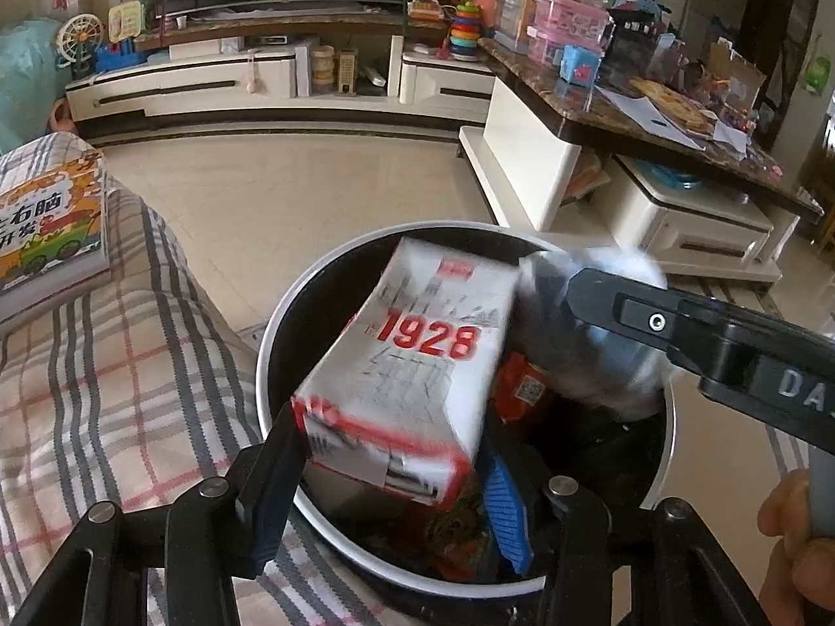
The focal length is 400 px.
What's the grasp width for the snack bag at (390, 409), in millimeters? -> About 43 mm.
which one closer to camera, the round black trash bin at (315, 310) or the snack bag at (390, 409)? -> Going with the snack bag.
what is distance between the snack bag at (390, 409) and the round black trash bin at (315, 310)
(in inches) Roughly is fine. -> roughly 4 in
